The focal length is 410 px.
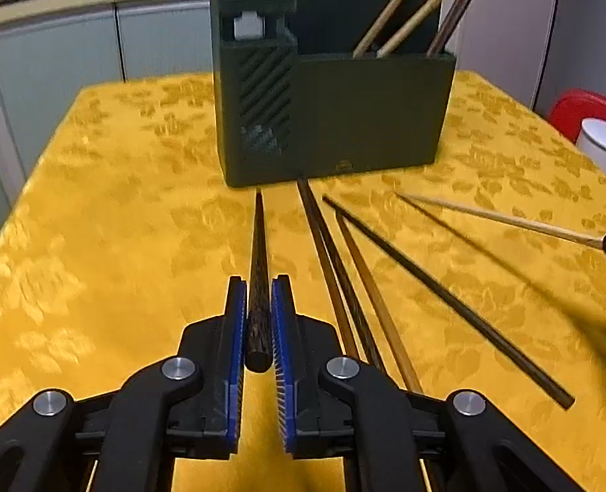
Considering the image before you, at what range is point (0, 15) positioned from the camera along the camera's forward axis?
66.7 cm

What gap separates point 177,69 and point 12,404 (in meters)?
0.931

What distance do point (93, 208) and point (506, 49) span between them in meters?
0.962

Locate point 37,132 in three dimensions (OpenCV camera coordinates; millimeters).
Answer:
(-724, -296, 914)

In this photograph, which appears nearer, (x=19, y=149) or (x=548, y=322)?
(x=548, y=322)

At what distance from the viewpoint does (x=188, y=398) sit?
0.073 metres

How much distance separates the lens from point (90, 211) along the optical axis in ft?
1.006

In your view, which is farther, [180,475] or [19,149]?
[19,149]

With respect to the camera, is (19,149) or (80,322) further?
(19,149)

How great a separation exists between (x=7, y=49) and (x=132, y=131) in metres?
0.723

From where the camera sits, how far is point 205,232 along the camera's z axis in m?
0.301

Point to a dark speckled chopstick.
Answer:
(259, 273)

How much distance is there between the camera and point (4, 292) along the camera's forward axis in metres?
0.234

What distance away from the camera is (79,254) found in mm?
270

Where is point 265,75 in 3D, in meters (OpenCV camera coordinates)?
(-0.026, -0.124, 0.281)

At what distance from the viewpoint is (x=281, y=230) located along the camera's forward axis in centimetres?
30.9

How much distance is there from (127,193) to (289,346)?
290mm

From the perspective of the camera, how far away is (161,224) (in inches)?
11.93
